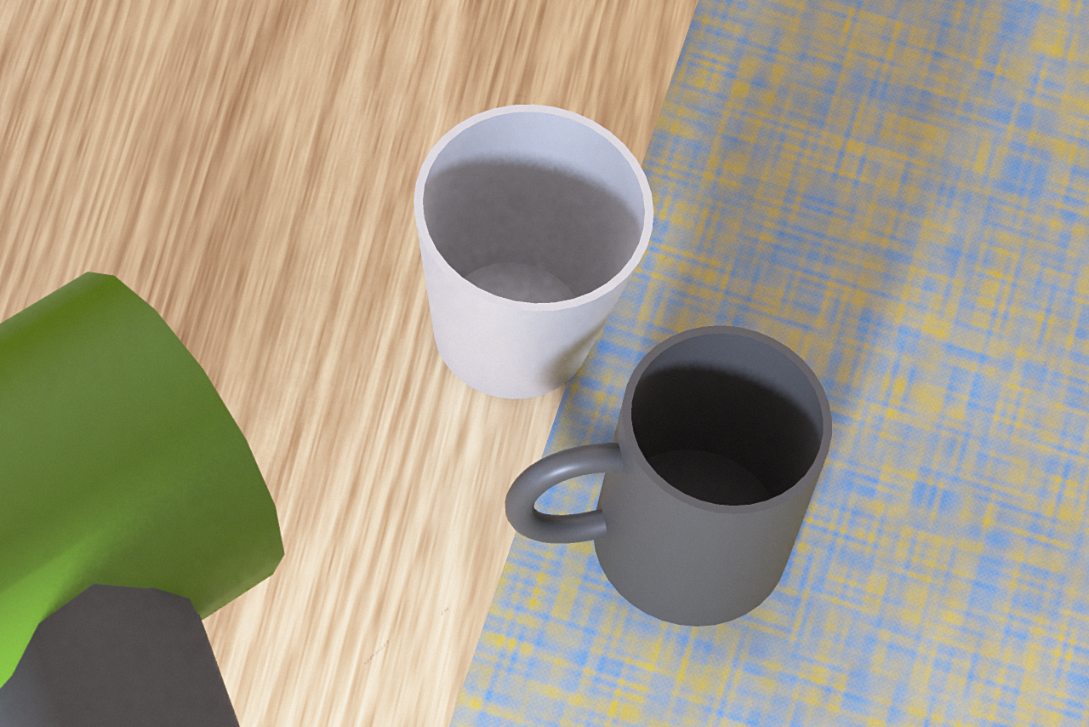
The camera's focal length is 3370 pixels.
Relative to the camera, the cup @ <527, 242> sits at a depth of 1.23 m.
Judging by eye, the mug @ <709, 447> is 1.20 m from the camera.
Ranking the surface at <447, 511> and the surface at <145, 620> by depth, the farther comes out as the surface at <447, 511>.
Judging by eye, the surface at <692, 403> is 1.17 m from the camera.
Going straight from the mug @ <709, 447> to the cup @ <527, 242> covers 0.10 m.
